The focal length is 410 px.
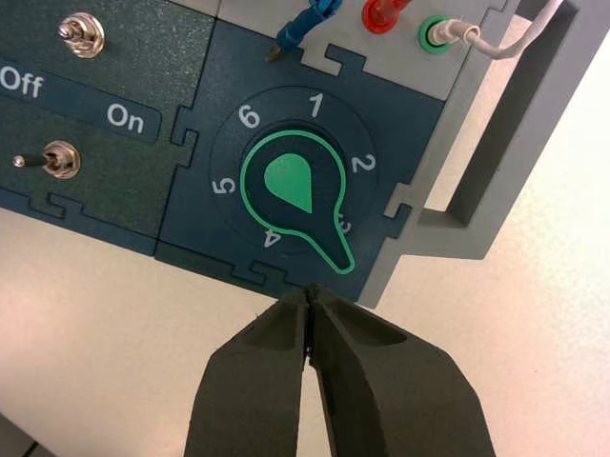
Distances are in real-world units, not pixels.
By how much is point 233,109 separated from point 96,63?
60 millimetres

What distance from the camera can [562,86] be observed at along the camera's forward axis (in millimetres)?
171

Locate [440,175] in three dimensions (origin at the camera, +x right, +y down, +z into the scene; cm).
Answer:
(8.9, -3.5, 27.2)

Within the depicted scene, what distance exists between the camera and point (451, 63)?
0.550 feet

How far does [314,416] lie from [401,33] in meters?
0.29

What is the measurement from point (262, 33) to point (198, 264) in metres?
0.11

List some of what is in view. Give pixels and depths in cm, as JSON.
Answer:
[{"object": "knob", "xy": [296, 193], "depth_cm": 16.1}]

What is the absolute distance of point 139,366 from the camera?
0.32 meters

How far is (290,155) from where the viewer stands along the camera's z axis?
0.514 feet

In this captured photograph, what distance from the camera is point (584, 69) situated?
170mm

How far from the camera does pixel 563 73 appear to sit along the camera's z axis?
0.558ft

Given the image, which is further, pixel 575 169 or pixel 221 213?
pixel 575 169

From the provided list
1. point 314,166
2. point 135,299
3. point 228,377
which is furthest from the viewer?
point 135,299

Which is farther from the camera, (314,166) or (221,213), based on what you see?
(221,213)

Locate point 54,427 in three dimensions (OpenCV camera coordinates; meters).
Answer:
(-0.216, 0.173, 0.336)

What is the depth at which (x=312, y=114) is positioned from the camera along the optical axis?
0.566 feet

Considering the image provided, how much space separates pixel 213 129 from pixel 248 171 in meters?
0.03

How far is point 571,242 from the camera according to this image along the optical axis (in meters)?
0.29
